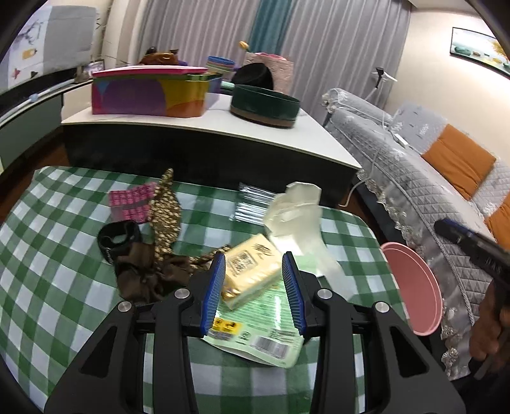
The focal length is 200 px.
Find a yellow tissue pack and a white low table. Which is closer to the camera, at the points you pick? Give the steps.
Yellow tissue pack: at (251, 270), depth ≈ 17.6 cm
White low table: at (222, 123), depth ≈ 29.4 cm
Compare the depths: 17.6 < 29.4
Closer to the camera: yellow tissue pack
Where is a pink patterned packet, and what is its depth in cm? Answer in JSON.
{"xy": [131, 204], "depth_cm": 22.8}
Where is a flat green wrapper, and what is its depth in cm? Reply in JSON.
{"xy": [261, 328], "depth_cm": 15.4}
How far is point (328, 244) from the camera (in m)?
0.286
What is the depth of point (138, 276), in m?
0.150
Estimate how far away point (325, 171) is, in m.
0.310
